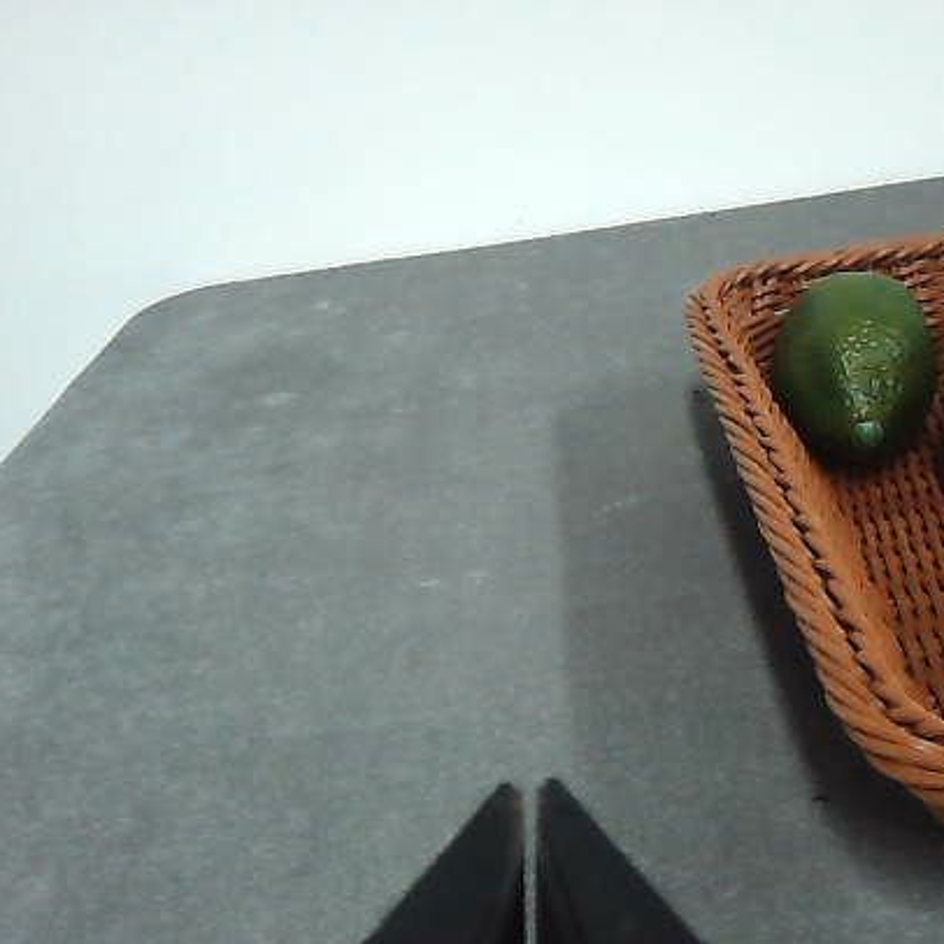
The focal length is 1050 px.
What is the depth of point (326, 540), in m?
0.409
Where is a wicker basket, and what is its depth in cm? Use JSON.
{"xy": [910, 575], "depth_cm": 32.4}
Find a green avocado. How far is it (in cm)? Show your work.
Location: (852, 354)
Edges: (773, 368), (935, 368)
Span in the image = 935 - 773 = 162 px
True span ~ 5.4 cm
Depth = focal length * true span / span in the image = 1050 * 5.4 / 162 = 35.0 cm
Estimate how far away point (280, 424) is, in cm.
50.6
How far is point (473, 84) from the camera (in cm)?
64.7
